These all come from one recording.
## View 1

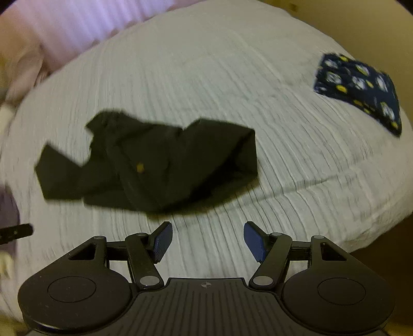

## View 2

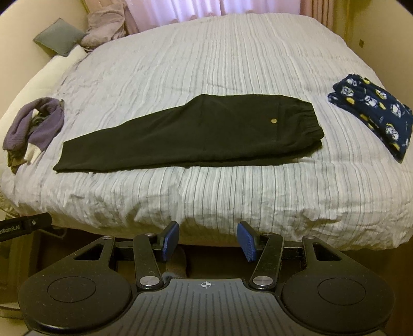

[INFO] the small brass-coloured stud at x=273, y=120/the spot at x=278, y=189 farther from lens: small brass-coloured stud at x=273, y=120
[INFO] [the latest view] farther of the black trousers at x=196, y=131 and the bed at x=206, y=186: black trousers
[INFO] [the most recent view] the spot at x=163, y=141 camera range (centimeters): 50.1
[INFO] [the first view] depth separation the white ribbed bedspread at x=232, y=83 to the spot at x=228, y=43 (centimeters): 10.2
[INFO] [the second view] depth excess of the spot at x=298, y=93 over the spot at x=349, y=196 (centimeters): 18.8
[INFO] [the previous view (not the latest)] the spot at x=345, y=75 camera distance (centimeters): 41.9
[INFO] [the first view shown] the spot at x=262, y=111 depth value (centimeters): 46.8
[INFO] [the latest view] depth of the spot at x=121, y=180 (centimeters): 47.4
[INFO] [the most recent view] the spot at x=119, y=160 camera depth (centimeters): 50.7
